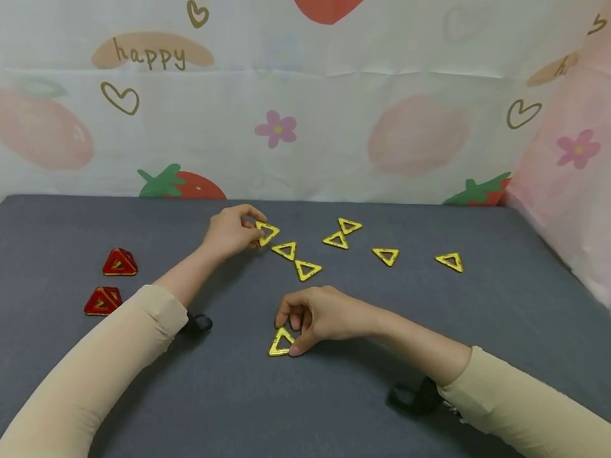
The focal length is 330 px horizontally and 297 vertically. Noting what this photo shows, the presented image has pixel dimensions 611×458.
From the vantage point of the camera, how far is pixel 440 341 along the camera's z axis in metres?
0.35

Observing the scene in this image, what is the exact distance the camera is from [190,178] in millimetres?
589

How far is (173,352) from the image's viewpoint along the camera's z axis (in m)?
0.40

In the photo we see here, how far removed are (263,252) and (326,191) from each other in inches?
7.70

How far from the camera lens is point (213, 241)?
406mm

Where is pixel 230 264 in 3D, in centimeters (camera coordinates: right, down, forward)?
(-11.9, 6.3, 51.7)

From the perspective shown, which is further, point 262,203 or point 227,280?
point 262,203

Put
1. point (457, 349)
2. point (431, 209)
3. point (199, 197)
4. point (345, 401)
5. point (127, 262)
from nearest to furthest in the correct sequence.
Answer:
point (457, 349) → point (345, 401) → point (127, 262) → point (199, 197) → point (431, 209)

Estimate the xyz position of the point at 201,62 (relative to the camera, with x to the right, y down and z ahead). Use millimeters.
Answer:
(-142, -252, 435)

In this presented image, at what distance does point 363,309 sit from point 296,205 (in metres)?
0.32

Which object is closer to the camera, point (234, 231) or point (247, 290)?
point (234, 231)

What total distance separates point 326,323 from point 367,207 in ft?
1.13

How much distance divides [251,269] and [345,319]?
0.19 meters

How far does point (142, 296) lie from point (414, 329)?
0.943 ft

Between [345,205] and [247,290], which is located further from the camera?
[345,205]

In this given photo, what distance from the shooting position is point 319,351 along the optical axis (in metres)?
0.43

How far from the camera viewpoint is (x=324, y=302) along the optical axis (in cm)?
40.2

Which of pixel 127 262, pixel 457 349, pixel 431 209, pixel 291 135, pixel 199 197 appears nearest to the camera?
pixel 457 349

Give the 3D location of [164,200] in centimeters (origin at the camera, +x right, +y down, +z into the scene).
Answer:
(-28.1, -6.3, 62.9)

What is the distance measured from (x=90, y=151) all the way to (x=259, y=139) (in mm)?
290

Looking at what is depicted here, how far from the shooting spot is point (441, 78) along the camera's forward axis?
50.0 centimetres

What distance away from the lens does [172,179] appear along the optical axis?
22.98 inches

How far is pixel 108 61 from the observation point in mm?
417
